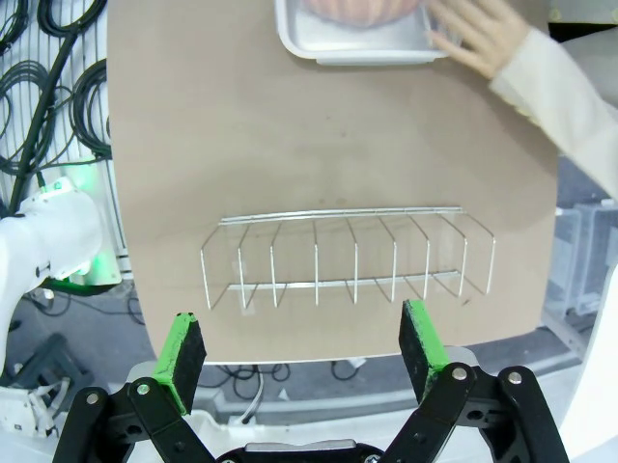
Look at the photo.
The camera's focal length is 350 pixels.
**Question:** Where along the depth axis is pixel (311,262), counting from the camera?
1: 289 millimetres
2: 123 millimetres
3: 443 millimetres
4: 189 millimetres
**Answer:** 3: 443 millimetres

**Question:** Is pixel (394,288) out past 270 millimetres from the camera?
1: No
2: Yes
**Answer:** 2: Yes

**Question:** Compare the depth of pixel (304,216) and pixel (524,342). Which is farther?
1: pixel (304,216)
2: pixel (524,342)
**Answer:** 2: pixel (524,342)

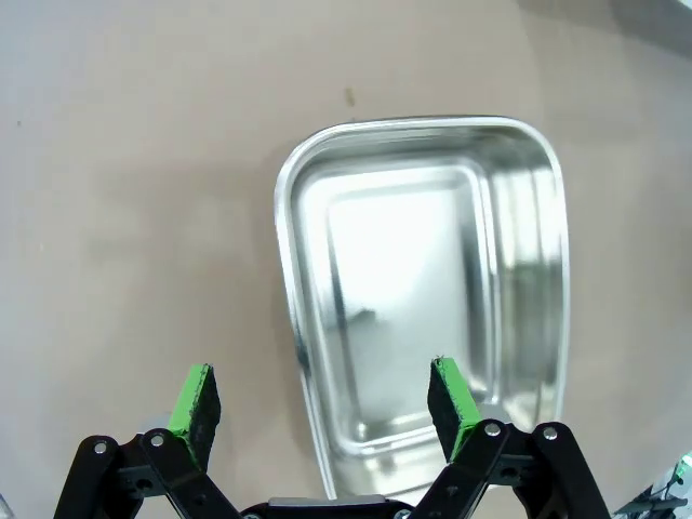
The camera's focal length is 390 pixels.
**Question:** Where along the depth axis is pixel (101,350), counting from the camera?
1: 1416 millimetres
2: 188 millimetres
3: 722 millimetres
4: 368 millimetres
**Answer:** 2: 188 millimetres

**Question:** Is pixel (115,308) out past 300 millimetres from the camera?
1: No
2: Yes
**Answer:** 1: No

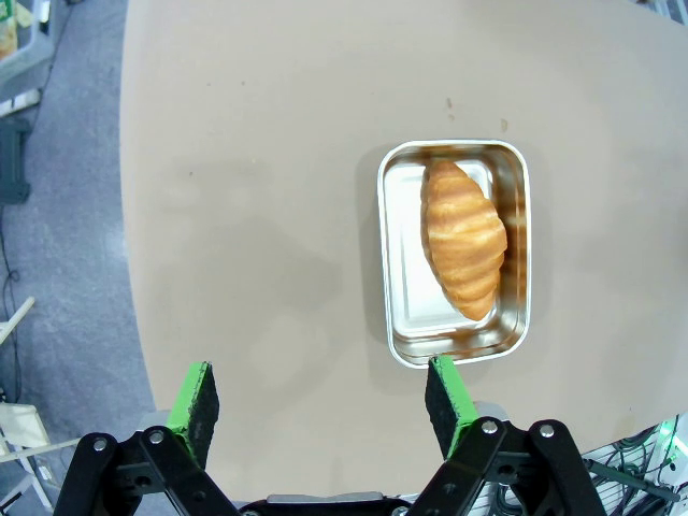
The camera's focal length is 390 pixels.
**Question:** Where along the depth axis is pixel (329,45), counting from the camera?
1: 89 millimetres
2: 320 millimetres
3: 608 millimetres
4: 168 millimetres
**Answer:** 2: 320 millimetres

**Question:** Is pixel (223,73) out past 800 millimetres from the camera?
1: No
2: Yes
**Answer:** 1: No

